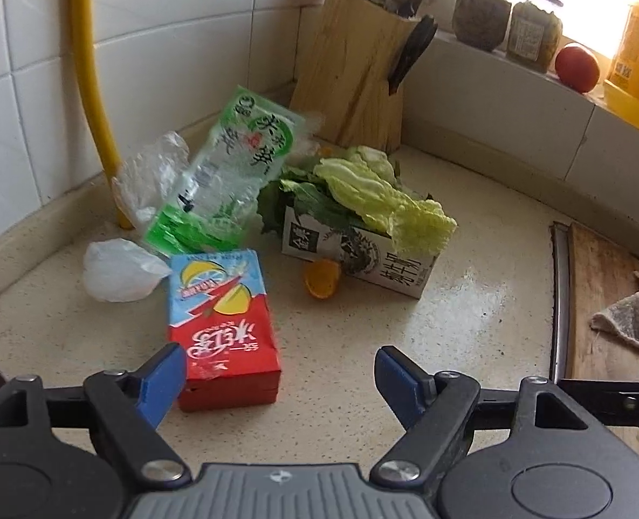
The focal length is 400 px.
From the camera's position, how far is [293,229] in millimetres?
318

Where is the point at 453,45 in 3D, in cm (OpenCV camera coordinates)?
(18.7, -28.6, 46.4)

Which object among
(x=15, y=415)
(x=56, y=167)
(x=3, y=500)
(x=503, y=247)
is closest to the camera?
(x=3, y=500)

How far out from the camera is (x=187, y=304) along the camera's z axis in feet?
0.765

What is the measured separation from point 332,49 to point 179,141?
10.05 inches

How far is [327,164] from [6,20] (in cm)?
27.8

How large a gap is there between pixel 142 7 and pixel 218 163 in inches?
6.77

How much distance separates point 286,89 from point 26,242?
0.434 meters

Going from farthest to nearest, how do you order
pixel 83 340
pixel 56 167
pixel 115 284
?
pixel 56 167 → pixel 83 340 → pixel 115 284

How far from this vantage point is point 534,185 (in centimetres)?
50.0

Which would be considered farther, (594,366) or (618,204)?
(618,204)

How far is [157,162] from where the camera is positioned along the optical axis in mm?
296

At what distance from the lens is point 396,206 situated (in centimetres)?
28.6

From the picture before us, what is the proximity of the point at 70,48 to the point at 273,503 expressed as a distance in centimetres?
34.4

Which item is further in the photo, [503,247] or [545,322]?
[503,247]

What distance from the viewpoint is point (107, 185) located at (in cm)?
32.6

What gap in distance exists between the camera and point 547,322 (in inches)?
12.78

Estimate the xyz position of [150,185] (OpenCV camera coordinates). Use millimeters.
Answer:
(-132, -58, 292)

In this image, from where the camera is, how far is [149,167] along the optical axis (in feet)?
0.969

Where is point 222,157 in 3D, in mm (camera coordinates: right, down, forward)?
(-81, -86, 325)

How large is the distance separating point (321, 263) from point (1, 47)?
0.993 feet

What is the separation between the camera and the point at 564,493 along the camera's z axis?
4.9 cm

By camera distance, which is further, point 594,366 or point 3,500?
point 594,366
